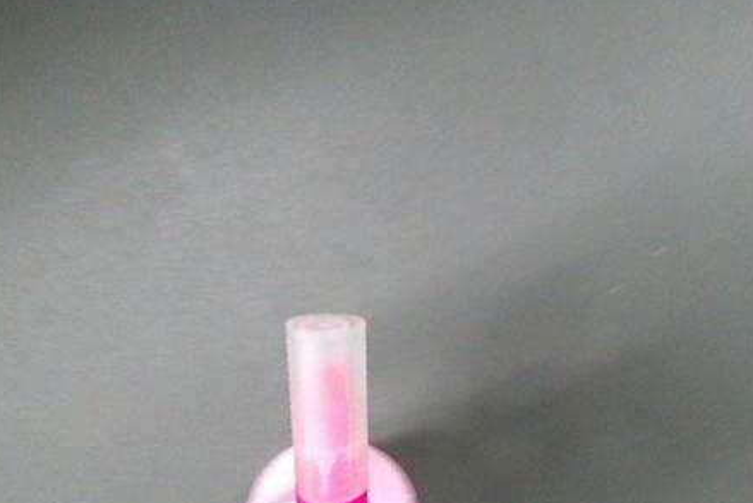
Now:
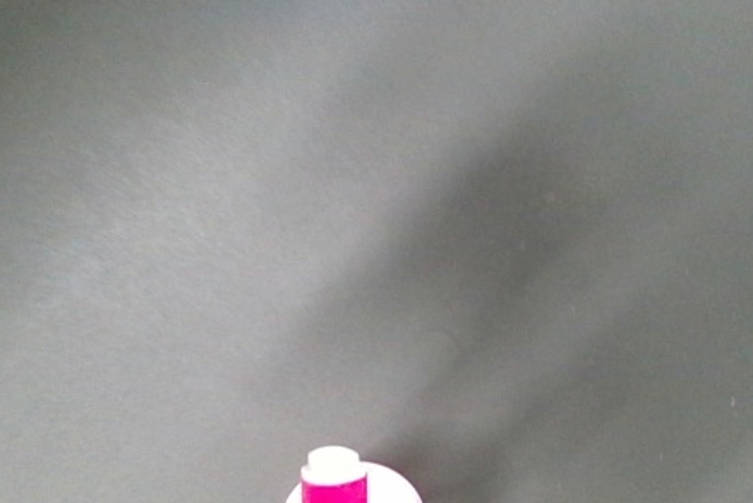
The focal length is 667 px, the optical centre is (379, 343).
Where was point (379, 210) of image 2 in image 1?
[503, 193]
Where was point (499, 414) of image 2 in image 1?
[539, 451]
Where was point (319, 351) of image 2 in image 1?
[388, 308]
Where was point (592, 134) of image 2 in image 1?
[731, 204]
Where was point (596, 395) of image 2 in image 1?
[642, 472]
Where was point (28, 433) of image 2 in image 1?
[66, 272]
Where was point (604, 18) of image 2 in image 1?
out of view
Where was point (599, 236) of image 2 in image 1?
[703, 306]
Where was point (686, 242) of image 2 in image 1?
out of view
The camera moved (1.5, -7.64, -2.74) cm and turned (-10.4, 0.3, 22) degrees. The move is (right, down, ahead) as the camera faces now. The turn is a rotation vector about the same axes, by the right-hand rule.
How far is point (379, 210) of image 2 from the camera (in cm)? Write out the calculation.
Same point in image 1: (503, 193)
Lens distortion: small
With the camera's turn undone = (503, 193) rotated by (10.4, -0.3, -22) degrees = (414, 24)
Shift in y = 24 − 210 = -186 px
Pixels from centre = 24 − 343 = -319 px
Depth = (focal length × move down − pixels from centre × move ahead) / shift = (667 × (-7.64) − (-319) × (-2.74)) / (-186) = (-5095.88 − 874.06) / (-186) = -5969.94 / (-186) = 32.1 cm
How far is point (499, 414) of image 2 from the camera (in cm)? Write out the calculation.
Same point in image 1: (539, 451)
Lens distortion: small
With the camera's turn undone = (539, 451) rotated by (10.4, -0.3, -22) degrees = (540, 265)
Shift in y = 265 − 414 = -149 px
Pixels from centre = 265 − 343 = -78 px
Depth = (focal length × move down − pixels from centre × move ahead) / shift = (667 × (-7.64) − (-78) × (-2.74)) / (-149) = (-5095.88 − 213.72) / (-149) = -5309.6 / (-149) = 35.6 cm
